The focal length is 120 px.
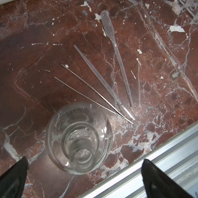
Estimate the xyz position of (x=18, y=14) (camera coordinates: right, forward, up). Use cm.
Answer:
(-11.2, 15.0, 11.0)

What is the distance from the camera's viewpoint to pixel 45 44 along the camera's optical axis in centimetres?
16.1

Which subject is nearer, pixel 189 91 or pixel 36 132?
pixel 36 132

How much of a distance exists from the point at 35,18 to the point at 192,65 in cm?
26.3

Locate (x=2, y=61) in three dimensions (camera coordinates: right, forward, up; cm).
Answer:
(-13.5, 14.7, 4.9)

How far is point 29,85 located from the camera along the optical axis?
0.158 m

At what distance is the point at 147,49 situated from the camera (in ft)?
0.659

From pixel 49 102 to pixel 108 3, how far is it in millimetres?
166

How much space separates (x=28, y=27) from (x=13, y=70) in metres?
0.061

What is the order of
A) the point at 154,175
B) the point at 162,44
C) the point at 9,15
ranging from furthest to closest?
the point at 162,44 → the point at 9,15 → the point at 154,175

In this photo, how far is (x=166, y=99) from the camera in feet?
0.703

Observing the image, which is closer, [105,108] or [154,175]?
[154,175]

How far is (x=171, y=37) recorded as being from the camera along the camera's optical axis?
21.1 centimetres

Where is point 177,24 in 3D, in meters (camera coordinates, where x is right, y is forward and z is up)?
(0.127, 0.212, 0.114)

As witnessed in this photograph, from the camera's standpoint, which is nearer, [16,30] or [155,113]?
[16,30]

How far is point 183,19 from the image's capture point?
21.4 cm

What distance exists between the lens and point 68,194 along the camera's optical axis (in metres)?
0.180

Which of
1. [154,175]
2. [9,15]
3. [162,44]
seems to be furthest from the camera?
[162,44]

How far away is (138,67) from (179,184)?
8.12 inches

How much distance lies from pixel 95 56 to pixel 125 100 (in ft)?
0.261

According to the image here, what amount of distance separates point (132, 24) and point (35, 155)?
24.1cm

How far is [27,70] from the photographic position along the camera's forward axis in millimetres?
156

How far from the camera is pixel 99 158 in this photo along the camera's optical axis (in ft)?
0.433
